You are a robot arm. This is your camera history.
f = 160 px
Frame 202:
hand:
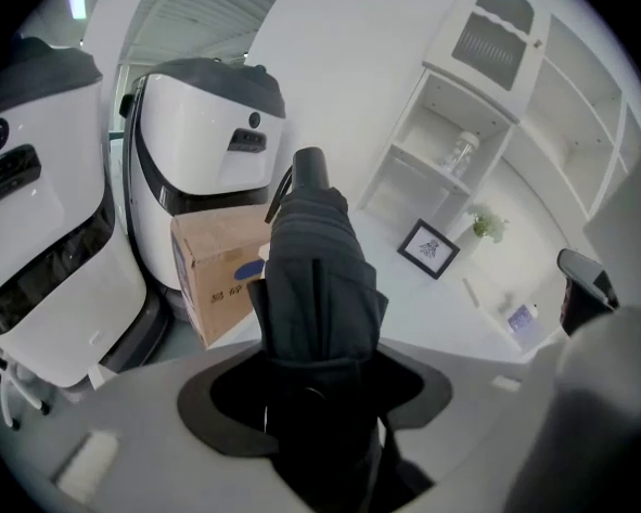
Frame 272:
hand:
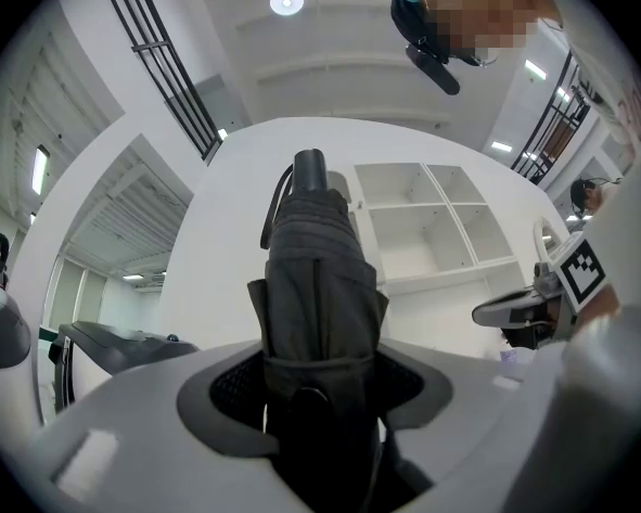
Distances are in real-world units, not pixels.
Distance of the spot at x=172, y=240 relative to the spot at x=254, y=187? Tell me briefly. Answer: About 2.208m apart.
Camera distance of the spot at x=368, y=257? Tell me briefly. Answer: 0.555m from the camera.
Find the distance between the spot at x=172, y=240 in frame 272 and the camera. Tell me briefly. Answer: About 2.203m.
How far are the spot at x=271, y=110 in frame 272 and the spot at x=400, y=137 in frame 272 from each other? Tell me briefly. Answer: Approximately 3.543m.
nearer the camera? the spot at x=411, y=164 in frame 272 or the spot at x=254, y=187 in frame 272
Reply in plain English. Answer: The spot at x=411, y=164 in frame 272, by the look of it.
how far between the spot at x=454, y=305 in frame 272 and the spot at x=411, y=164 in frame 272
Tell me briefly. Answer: Close to 0.790m.
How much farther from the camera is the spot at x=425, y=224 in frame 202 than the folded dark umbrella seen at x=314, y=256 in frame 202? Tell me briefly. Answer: About 0.324m further away.
